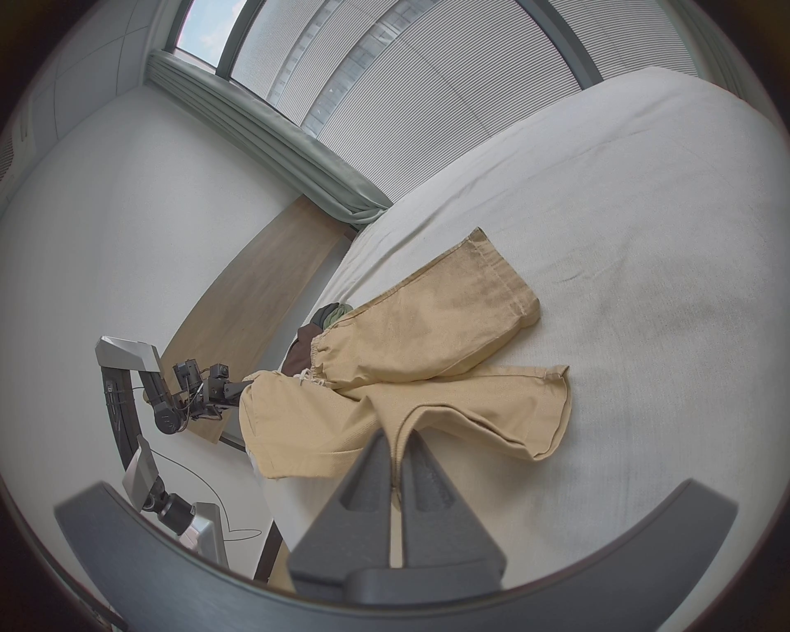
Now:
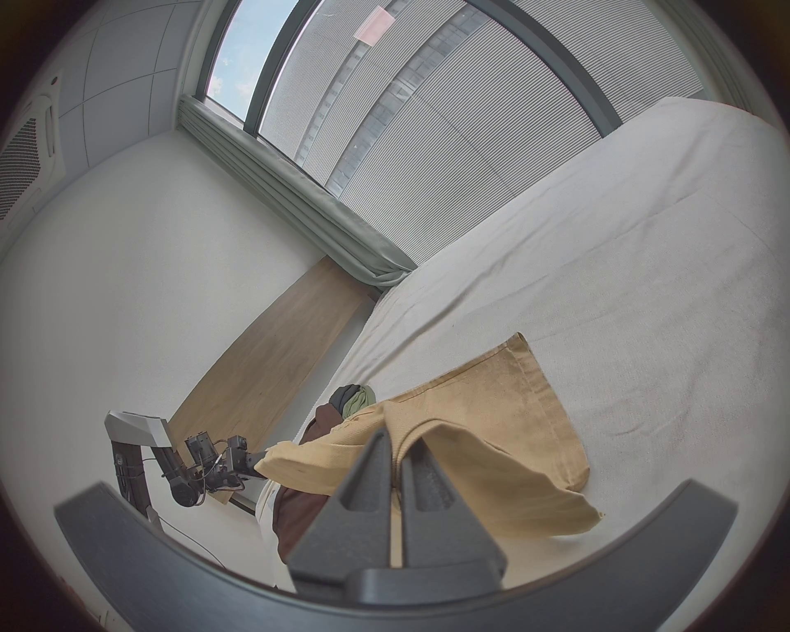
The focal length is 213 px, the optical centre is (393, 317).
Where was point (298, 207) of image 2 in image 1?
[273, 147]
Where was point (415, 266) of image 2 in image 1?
[391, 203]
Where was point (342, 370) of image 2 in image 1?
[321, 300]
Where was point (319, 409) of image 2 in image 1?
[300, 330]
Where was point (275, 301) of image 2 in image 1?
[252, 240]
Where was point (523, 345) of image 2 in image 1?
[482, 236]
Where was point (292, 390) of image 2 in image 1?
[273, 325]
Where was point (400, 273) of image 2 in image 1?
[377, 210]
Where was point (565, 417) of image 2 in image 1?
[516, 276]
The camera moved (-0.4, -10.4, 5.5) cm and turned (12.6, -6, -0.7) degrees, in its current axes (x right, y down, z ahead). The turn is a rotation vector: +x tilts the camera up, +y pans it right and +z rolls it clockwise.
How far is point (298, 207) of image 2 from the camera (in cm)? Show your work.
In image 1: (273, 147)
Lens distortion: too large to triangulate
Depth by eye ~ 117.4 cm
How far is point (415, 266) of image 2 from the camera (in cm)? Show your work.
In image 1: (391, 203)
Lens distortion: too large to triangulate
Depth by eye ~ 135.6 cm
